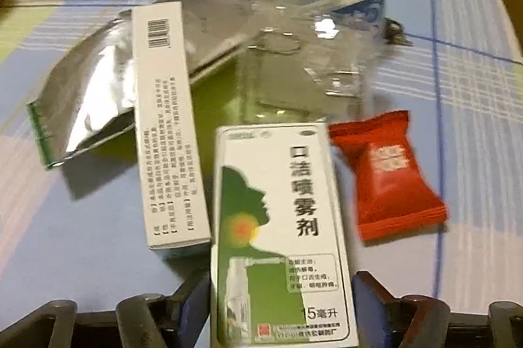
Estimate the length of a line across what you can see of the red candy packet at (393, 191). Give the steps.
Actual size ≈ 6.5 cm
Opposite edges: (372, 117), (406, 234)
Size in the image = √((406 - 372)² + (234 - 117)²) = 122 px
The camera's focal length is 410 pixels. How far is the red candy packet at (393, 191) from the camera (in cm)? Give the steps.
Depth = focal length · actual size / size in the image = 410 · 6.5 / 122 = 21.8 cm
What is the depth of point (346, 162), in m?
0.232
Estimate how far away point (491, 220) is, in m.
0.210
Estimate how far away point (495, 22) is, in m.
0.330
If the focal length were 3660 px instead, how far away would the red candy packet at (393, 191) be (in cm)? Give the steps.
Depth = focal length · actual size / size in the image = 3660 · 6.5 / 122 = 195.0 cm
